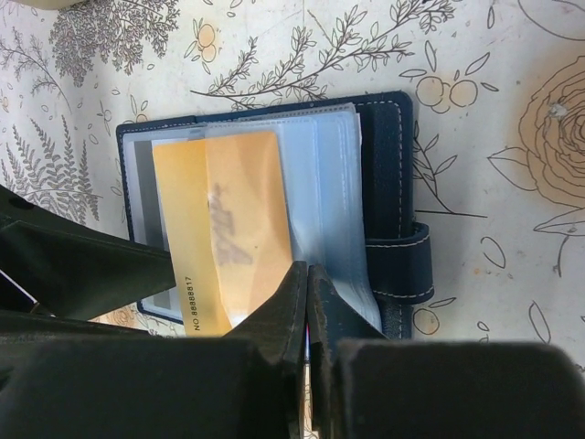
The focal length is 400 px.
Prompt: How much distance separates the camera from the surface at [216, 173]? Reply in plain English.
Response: Along the camera's viewing axis, the surface at [216, 173] is 15.3 centimeters out.

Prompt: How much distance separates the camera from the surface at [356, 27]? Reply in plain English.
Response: Along the camera's viewing axis, the surface at [356, 27] is 13.6 centimeters out.

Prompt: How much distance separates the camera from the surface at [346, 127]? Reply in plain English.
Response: Along the camera's viewing axis, the surface at [346, 127] is 12.5 centimeters out.

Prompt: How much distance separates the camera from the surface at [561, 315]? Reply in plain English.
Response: Along the camera's viewing axis, the surface at [561, 315] is 11.0 centimeters out.

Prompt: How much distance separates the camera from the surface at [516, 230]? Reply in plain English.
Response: Along the camera's viewing axis, the surface at [516, 230] is 11.4 centimeters out.

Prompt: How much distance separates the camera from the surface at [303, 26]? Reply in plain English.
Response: Along the camera's viewing axis, the surface at [303, 26] is 14.8 centimeters out.

